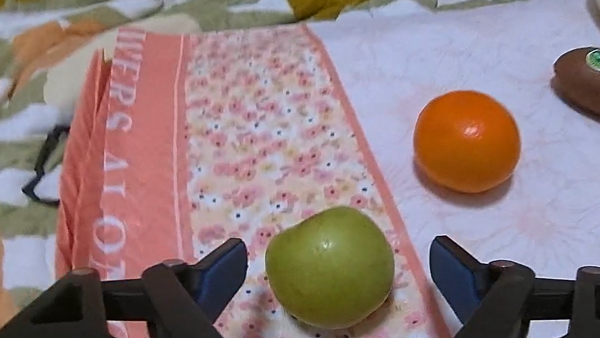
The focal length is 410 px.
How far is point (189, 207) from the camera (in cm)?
21.7
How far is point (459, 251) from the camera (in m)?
0.129
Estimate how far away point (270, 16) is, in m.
0.655
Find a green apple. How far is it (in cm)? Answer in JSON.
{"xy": [330, 275], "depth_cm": 13.8}
